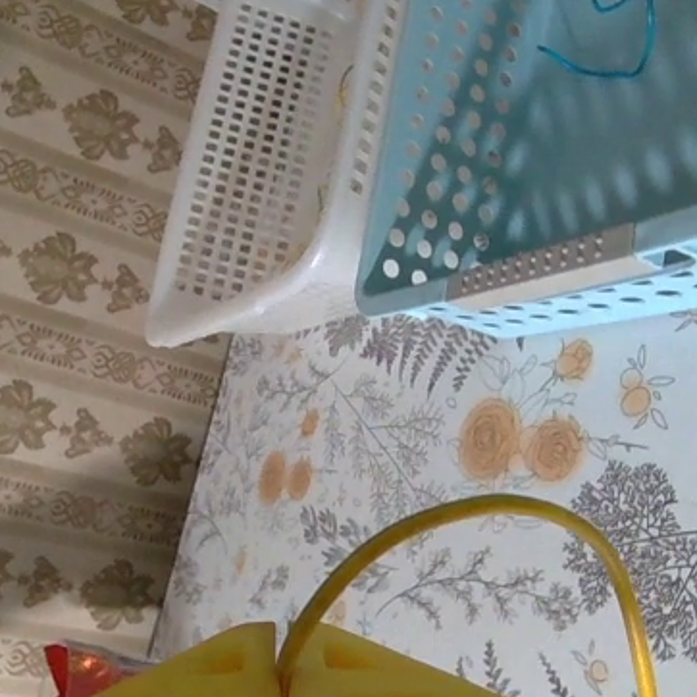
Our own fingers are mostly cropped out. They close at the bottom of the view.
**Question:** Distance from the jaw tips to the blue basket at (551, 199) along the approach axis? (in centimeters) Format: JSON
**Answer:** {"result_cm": 29.0}

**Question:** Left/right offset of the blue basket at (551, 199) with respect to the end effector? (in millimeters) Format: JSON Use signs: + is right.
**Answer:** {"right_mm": 134}

